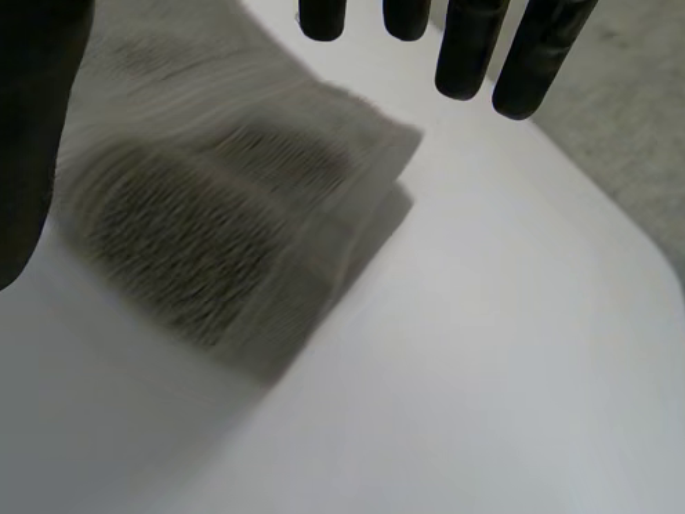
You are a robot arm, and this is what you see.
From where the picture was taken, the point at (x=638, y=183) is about 60.3 centimetres away.
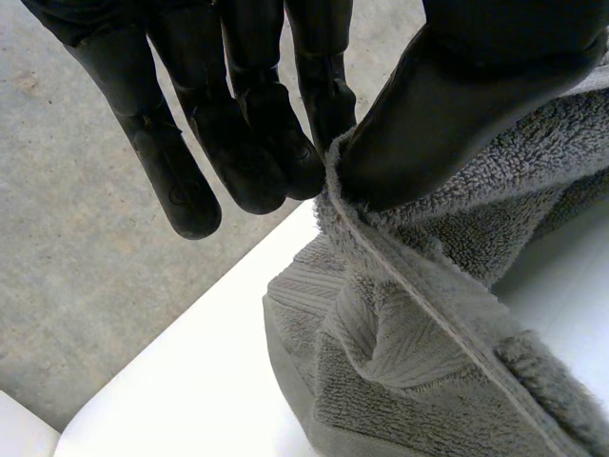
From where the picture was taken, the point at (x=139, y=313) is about 60.8 centimetres away.
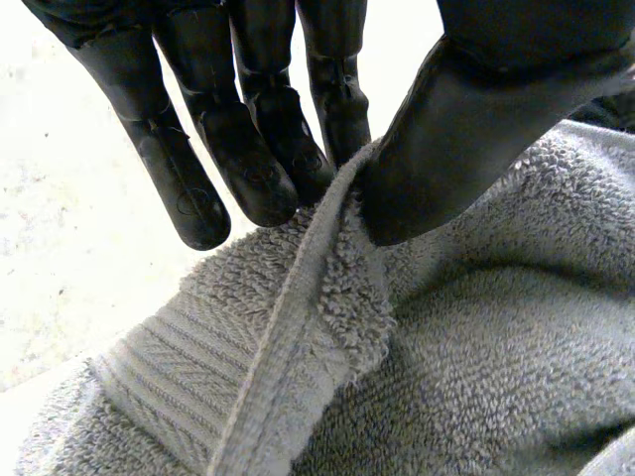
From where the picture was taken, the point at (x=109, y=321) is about 60.7 centimetres away.
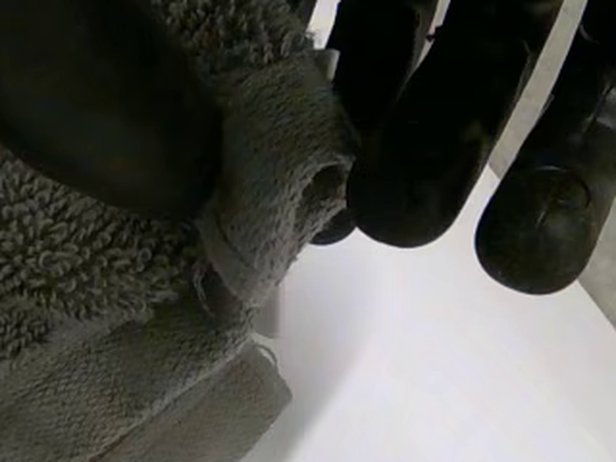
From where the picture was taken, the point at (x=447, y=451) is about 22.7 centimetres away.
